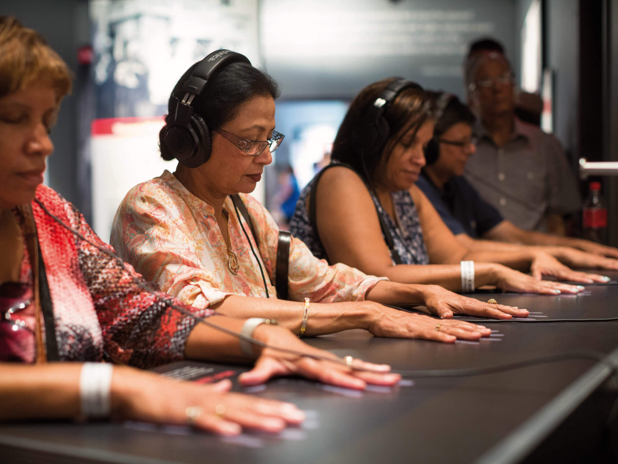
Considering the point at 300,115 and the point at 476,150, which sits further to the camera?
the point at 300,115

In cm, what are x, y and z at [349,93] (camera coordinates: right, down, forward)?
(30, -103, 459)

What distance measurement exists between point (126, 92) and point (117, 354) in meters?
3.03

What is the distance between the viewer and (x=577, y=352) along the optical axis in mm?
1008

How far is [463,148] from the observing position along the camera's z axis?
2.66 metres

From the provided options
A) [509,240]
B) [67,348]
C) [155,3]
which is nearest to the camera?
[67,348]

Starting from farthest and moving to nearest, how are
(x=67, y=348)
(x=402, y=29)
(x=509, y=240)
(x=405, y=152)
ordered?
(x=402, y=29) → (x=509, y=240) → (x=405, y=152) → (x=67, y=348)

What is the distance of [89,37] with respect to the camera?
15.0 ft

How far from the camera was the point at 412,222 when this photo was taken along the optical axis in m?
2.26

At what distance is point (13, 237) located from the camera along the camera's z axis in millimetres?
1005

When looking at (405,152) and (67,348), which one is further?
(405,152)

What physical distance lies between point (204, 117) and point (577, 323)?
3.16ft

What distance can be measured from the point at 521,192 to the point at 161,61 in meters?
2.24

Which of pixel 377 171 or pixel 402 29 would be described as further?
pixel 402 29

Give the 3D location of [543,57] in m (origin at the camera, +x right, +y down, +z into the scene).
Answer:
(1.73, -1.28, 4.56)

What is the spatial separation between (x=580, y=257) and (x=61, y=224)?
2.10 m

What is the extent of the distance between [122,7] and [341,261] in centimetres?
273

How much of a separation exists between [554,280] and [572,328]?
0.91 m

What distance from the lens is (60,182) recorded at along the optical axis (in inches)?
180

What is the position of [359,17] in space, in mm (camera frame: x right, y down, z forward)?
(368, -1554, 4475)

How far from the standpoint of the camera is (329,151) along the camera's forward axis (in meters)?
2.31

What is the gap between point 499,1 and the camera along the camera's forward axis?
4608 mm

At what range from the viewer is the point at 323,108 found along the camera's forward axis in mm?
4613
